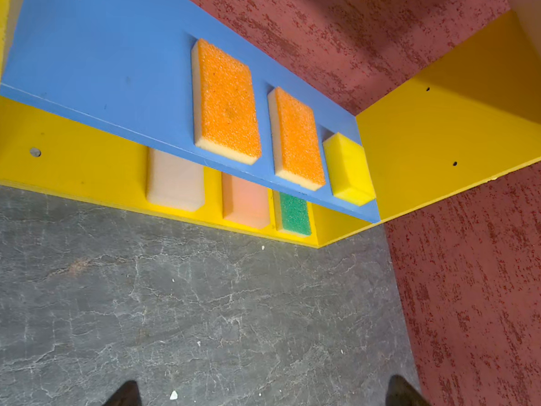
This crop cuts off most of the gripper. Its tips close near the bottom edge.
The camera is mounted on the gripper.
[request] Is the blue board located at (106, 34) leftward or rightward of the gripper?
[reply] left
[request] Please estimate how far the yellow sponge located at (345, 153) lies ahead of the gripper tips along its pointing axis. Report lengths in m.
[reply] 0.369 metres
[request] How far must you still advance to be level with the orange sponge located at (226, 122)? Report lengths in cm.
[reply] 25.4 centimetres
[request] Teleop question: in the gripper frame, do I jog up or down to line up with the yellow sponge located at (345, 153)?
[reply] down
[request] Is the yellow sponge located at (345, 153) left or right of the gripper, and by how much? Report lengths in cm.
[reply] 12.1 centimetres to the right
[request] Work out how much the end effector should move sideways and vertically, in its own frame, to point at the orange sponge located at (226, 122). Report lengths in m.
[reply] 0.034 metres to the left and 0.028 metres up
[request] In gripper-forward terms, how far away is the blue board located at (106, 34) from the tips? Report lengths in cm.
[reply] 25.3 centimetres
